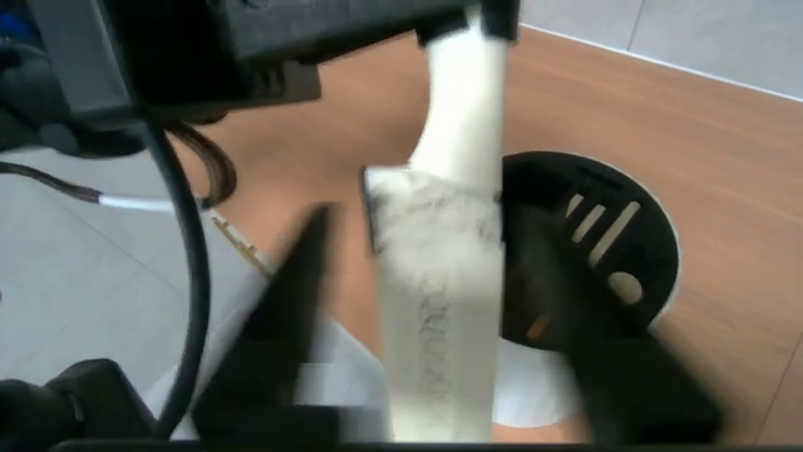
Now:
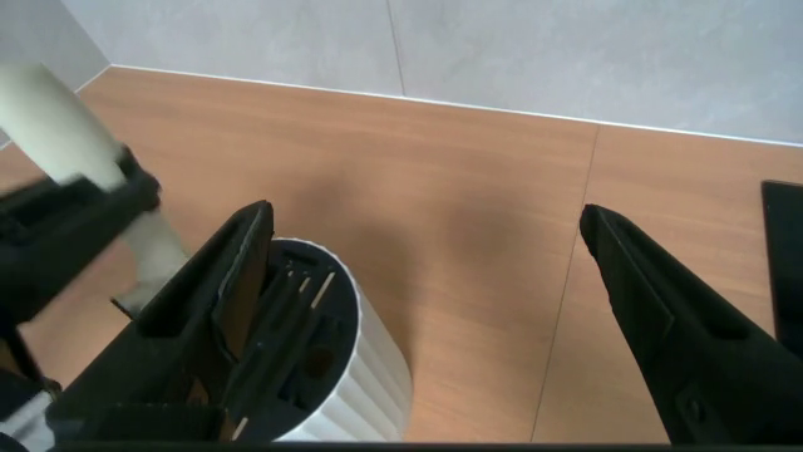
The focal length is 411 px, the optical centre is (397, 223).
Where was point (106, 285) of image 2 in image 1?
[297, 171]
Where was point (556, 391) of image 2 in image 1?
[797, 412]
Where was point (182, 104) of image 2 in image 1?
hidden
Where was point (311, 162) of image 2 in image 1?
[512, 100]
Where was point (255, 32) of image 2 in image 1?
out of view
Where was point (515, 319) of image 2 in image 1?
[746, 319]
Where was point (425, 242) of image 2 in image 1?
hidden
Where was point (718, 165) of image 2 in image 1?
out of view
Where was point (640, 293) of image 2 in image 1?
on the gripper
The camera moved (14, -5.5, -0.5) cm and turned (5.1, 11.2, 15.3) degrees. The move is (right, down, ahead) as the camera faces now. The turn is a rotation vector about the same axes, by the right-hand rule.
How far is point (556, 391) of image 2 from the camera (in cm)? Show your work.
Same point in image 1: (797, 412)
Lens distortion: small
Without the rotation = (797, 412) rotated by (-5.1, -11.2, -15.3) degrees = (707, 334)
Shift in x = 707 − 556 = 151 px
Pixels from centre = 707 − 397 = 310 px
Depth = (focal length × move right − pixels from centre × move ahead) ÷ shift = (411 × 14 − 310 × (-0.5)) ÷ 151 = (5754 − (-155)) ÷ 151 = 5909 ÷ 151 = 39.1 cm
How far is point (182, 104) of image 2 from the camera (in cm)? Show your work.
Same point in image 1: hidden, so can't triangulate
Depth by eye ≈ 85.0 cm
